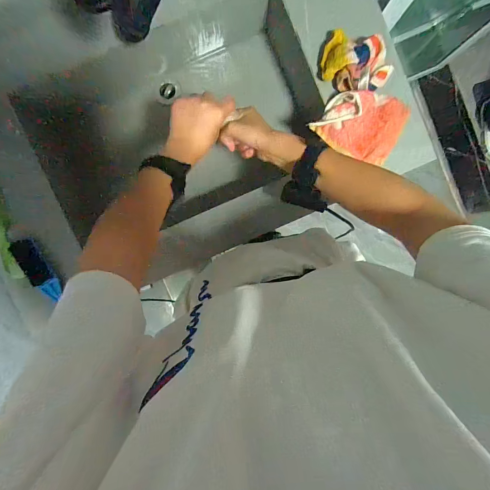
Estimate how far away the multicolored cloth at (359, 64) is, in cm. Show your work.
Opposite edges: (317, 67), (393, 67)
Real size ≈ 12.5 cm
Apparent size = 393 - 317 = 76 px
Focal length ≈ 300 px
Depth = focal length × real size / apparent size = 300 × 12.5 / 76 = 49.3 cm
